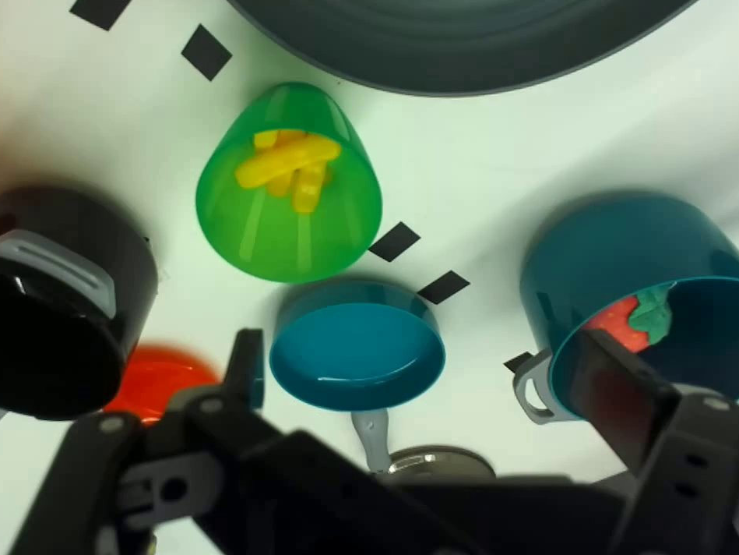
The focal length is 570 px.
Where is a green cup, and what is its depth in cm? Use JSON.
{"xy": [286, 245], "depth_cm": 27.7}
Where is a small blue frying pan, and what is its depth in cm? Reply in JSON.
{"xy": [359, 345], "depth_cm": 40.2}
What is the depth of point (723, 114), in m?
0.289
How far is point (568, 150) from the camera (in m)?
0.305
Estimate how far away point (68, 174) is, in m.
0.322
